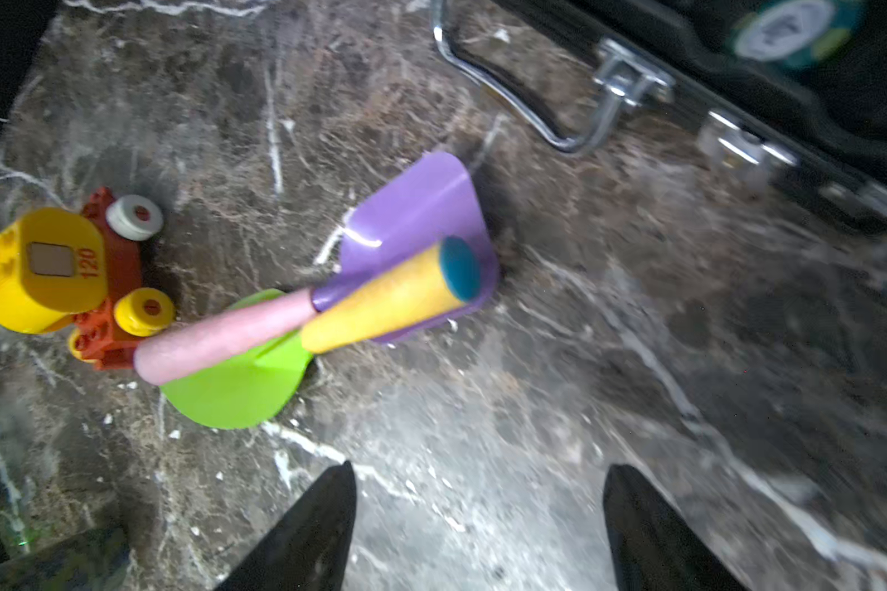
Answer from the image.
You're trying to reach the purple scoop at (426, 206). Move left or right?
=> Left
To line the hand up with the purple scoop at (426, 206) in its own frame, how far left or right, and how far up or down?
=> 2.5 cm to the left / 3.1 cm up
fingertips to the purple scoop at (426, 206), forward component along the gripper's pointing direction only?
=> About 10.9 cm
